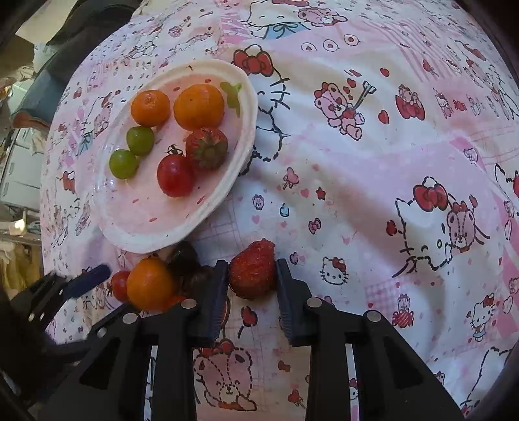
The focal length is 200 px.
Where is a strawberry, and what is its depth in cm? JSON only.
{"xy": [252, 273], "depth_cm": 10.8}
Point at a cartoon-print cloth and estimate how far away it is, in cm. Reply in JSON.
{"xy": [373, 155], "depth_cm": 10.5}
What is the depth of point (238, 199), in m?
0.135
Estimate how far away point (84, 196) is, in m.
0.210
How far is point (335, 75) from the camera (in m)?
0.116
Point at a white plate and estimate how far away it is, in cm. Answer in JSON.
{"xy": [136, 241], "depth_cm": 14.2}
